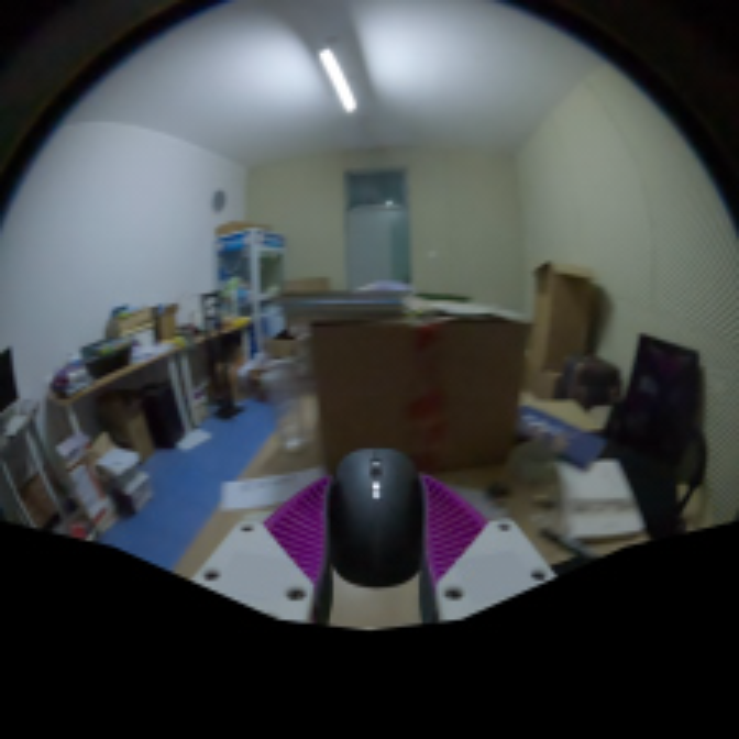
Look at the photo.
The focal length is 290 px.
Prompt: please estimate depth for point (503, 384)
(in m) Round it. Use a full sentence.
Response: Point (503, 384) appears at a camera distance of 0.5 m.

Prompt: Tell me the distance from the viewpoint to point (206, 255). (in m) Round it. Use a full sentence.
Response: Point (206, 255) is at a depth of 2.9 m.

Prompt: Tell me how far into the scene point (397, 288) sits, measured from the camera. (in m) Round it. Use a full sentence.
Response: Point (397, 288) appears at a camera distance of 0.6 m.

